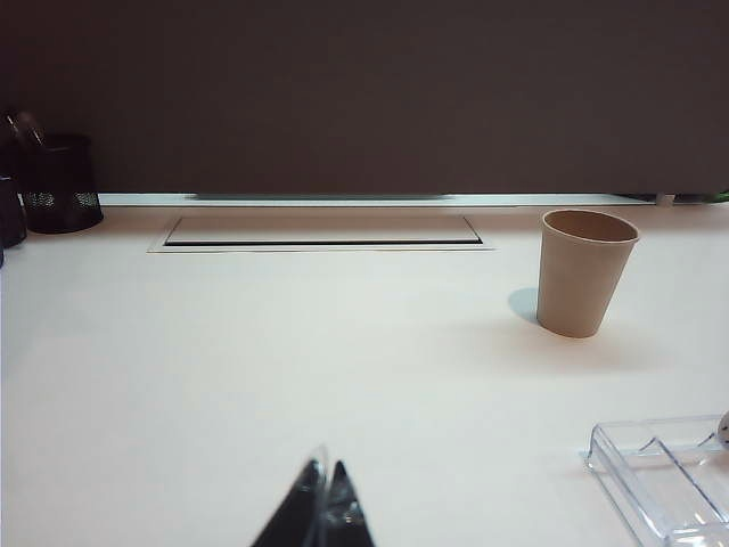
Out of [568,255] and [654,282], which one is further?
[654,282]

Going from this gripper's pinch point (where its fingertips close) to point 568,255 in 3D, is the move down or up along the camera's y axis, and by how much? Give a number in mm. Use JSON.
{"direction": "up", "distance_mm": 53}

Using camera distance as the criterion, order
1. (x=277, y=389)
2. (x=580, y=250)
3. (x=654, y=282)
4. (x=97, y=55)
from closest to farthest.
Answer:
(x=277, y=389) → (x=580, y=250) → (x=654, y=282) → (x=97, y=55)

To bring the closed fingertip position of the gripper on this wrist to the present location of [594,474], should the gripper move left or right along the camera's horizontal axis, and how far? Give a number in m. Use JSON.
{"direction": "right", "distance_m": 0.141}

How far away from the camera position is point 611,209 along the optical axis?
29.73 inches

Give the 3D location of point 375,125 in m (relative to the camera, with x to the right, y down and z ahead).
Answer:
(0.001, -0.190, 0.659)

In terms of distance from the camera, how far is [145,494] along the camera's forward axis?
0.291 m

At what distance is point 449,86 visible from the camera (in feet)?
2.113

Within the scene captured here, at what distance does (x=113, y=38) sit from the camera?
0.583 metres

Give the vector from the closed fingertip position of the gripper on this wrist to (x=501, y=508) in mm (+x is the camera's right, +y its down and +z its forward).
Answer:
(80, 92, 194)

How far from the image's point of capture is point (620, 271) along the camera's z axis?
1.385 feet

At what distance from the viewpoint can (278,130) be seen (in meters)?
0.650

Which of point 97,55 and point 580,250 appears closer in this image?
point 580,250

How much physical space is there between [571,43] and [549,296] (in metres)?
0.367

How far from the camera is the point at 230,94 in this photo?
24.56 inches

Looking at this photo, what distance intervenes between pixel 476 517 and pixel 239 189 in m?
0.525

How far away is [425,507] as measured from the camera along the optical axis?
0.288 metres

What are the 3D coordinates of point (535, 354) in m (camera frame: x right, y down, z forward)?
(0.132, 0.065, 0.422)

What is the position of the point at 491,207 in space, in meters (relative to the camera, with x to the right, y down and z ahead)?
(0.169, -0.096, 0.743)

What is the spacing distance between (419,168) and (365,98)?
11.6cm

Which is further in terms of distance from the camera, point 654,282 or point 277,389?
point 654,282

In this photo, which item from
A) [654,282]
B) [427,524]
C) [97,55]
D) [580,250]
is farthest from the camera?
[97,55]

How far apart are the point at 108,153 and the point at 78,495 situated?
47.9cm

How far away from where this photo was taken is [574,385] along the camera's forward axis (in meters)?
0.388

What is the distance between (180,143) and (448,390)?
47.0 centimetres

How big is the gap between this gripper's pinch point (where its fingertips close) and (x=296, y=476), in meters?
0.227

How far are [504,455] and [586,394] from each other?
0.096 m
